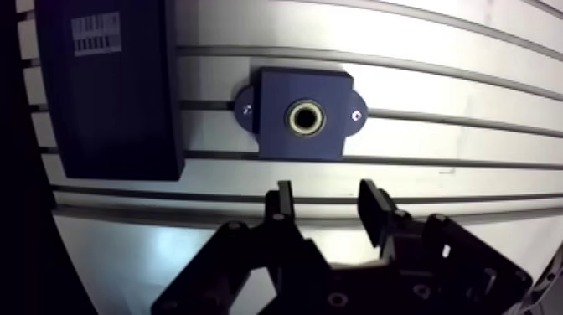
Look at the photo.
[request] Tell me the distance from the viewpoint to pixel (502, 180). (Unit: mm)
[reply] approximately 330 mm
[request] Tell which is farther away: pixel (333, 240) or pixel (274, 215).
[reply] pixel (333, 240)
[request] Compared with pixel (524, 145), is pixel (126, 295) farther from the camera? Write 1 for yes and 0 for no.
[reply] 1
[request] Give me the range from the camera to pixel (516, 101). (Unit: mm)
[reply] approximately 280 mm
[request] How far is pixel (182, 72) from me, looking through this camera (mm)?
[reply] approximately 266 mm
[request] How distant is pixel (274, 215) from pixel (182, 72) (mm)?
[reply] approximately 182 mm
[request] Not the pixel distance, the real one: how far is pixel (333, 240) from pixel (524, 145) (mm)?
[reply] approximately 271 mm
